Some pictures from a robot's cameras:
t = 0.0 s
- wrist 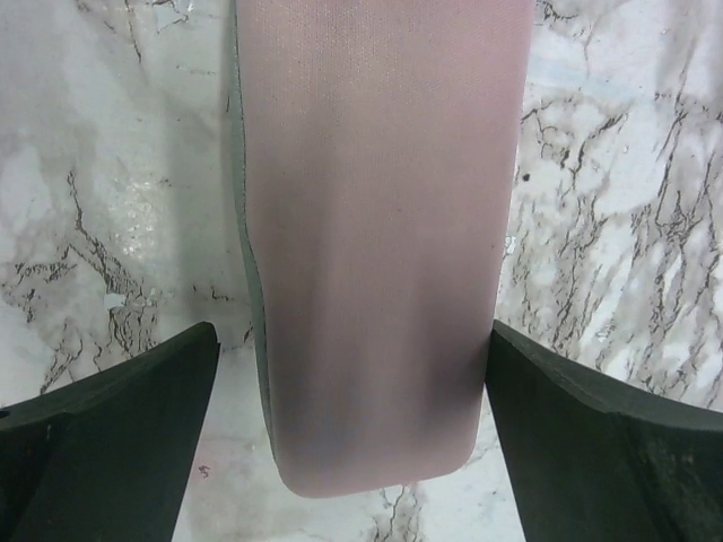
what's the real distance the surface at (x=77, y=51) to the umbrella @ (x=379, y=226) About 102 mm.
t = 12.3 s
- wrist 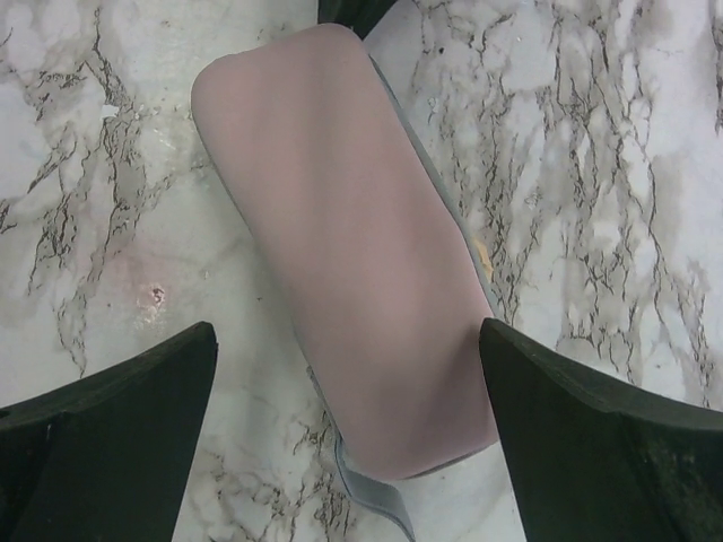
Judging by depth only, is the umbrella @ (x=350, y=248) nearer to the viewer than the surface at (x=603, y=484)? no
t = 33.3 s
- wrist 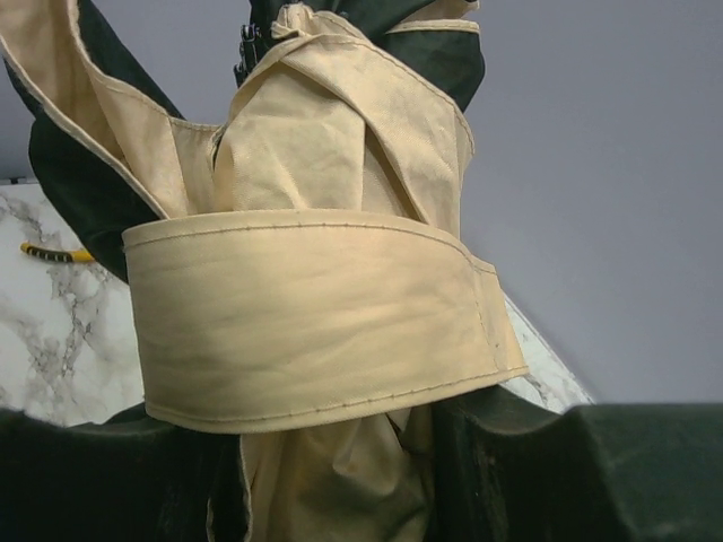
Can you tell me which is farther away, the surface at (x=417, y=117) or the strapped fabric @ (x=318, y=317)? The surface at (x=417, y=117) is the farther one.
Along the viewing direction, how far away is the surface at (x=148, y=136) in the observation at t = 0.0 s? About 138 mm.
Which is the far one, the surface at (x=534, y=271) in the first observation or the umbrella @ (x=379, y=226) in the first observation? The surface at (x=534, y=271) in the first observation sits farther back.
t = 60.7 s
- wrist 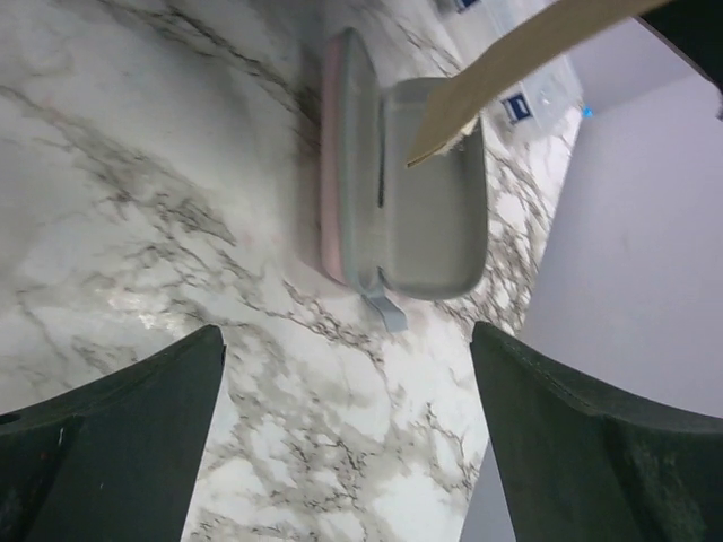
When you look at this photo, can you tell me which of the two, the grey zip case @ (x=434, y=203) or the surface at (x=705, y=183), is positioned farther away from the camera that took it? I think the surface at (x=705, y=183).
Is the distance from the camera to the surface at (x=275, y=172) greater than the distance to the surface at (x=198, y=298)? yes
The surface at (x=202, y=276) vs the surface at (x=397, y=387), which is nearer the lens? The closer one is the surface at (x=202, y=276).
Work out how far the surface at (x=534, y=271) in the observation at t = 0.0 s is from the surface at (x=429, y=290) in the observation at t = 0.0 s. 77 mm or so.
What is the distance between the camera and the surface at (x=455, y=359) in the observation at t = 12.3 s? It's about 149 mm away.
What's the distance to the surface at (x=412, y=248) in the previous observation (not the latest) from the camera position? The surface at (x=412, y=248) in the previous observation (not the latest) sits about 97 mm away.
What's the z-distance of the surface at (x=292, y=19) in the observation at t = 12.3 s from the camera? 203 mm from the camera.
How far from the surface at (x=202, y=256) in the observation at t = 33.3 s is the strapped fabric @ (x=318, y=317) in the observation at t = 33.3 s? Looks like 25 mm.
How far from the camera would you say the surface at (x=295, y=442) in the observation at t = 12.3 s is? Around 207 mm.
